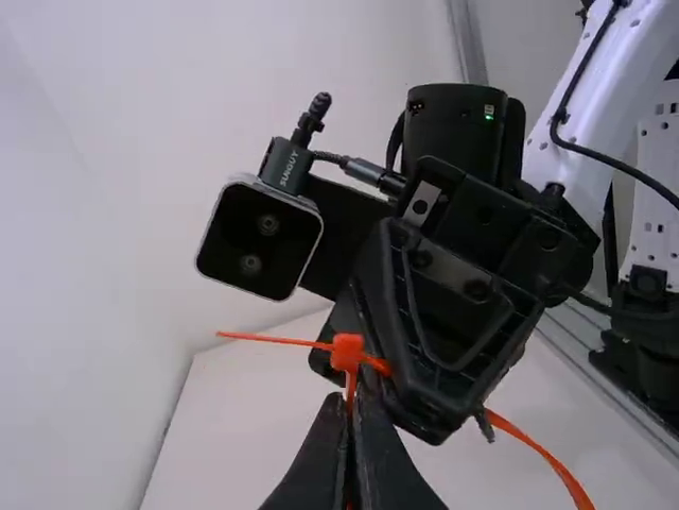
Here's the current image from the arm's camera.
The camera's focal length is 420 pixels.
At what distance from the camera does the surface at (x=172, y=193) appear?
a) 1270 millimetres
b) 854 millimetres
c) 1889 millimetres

b) 854 millimetres

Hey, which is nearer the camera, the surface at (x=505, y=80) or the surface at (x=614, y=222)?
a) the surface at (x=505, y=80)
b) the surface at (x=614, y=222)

b) the surface at (x=614, y=222)

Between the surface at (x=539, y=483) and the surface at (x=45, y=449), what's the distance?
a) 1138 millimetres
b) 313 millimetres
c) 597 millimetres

c) 597 millimetres

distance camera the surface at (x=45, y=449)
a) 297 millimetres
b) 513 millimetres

b) 513 millimetres

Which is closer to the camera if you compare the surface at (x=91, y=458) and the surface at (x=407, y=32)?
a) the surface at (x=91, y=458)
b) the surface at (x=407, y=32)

a) the surface at (x=91, y=458)

